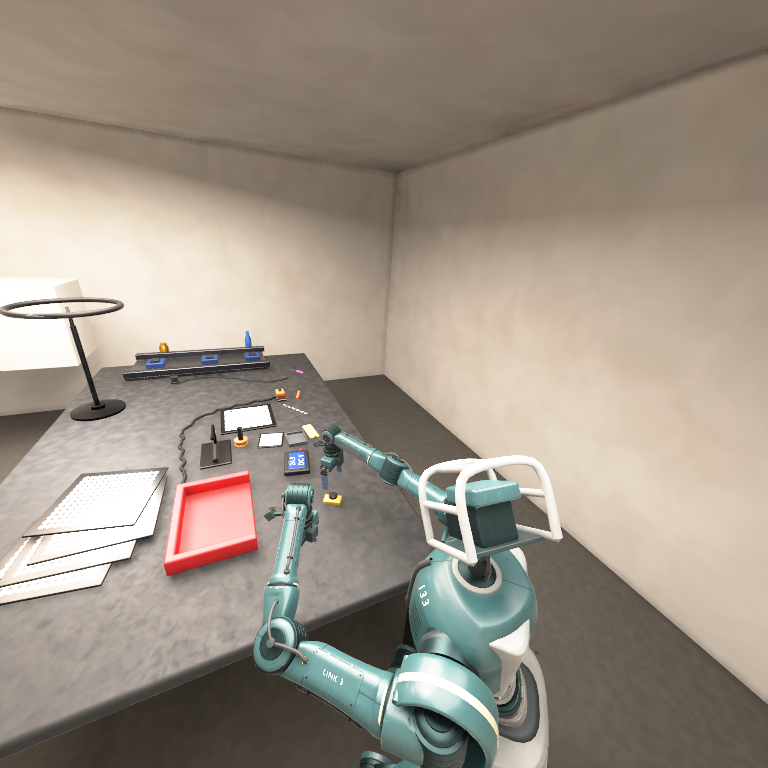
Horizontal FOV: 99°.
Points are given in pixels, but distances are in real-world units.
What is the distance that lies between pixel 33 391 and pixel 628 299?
16.486 feet

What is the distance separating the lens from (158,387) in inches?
91.20

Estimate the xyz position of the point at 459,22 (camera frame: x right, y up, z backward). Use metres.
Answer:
(0.282, 1.351, -1.223)

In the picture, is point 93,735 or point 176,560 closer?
point 176,560

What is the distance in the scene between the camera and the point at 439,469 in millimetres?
697

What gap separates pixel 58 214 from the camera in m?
2.830

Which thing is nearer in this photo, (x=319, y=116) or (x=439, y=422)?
(x=319, y=116)

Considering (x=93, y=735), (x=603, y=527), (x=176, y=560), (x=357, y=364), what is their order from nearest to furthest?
1. (x=176, y=560)
2. (x=93, y=735)
3. (x=603, y=527)
4. (x=357, y=364)

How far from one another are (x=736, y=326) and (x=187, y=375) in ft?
10.624

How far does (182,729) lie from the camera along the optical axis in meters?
1.265

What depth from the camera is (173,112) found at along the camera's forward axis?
2365 millimetres

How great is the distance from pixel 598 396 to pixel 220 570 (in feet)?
6.979

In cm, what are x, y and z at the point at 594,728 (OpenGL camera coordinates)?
(86.5, -141.5, -134.4)

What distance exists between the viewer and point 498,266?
8.523ft

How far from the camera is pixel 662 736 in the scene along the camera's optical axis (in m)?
1.334

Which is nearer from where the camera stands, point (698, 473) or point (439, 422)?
point (698, 473)

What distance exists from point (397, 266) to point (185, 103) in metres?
2.470

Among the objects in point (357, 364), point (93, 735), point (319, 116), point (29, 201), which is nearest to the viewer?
point (93, 735)

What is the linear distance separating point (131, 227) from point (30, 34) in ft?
5.703

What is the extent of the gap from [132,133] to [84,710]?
387.7 cm

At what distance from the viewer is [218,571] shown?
3.562ft

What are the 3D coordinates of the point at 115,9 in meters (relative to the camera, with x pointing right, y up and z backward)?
(-1.053, 1.468, -1.282)

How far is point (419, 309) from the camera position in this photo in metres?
3.747
